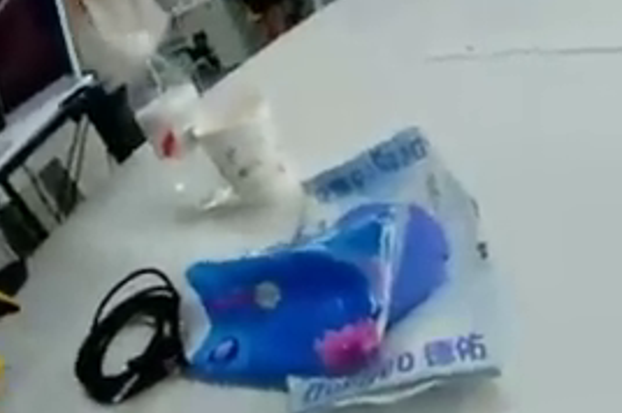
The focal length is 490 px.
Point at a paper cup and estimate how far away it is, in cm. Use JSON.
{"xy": [235, 138], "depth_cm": 36.6}
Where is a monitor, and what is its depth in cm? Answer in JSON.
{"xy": [29, 56], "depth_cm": 58.8}
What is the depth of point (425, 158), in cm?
34.1
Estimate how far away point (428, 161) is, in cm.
33.8
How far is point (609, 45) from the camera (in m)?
0.441
